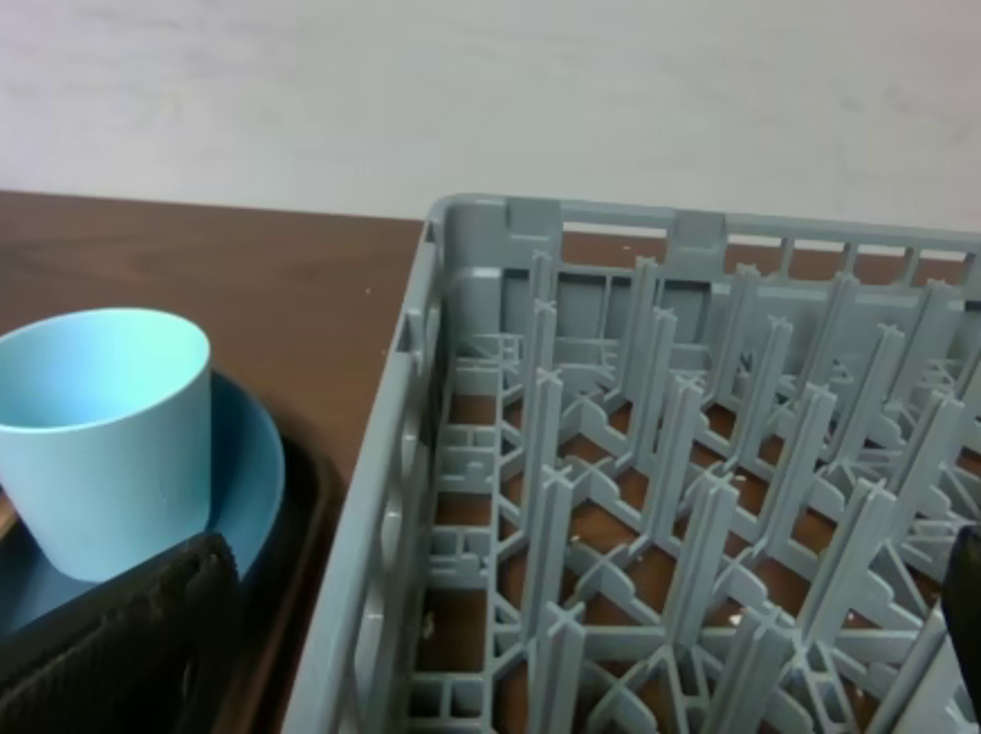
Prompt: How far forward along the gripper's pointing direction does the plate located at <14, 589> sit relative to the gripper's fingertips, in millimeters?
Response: 127 mm.

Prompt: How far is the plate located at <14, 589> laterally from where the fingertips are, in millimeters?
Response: 206 mm left.

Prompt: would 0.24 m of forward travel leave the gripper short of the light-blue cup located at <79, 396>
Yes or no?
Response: No.

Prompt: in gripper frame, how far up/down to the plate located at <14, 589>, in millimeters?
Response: 126 mm down.

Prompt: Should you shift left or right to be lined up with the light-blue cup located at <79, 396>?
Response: Left.

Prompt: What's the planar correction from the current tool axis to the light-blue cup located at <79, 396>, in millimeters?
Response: 192 mm left and 68 mm down.

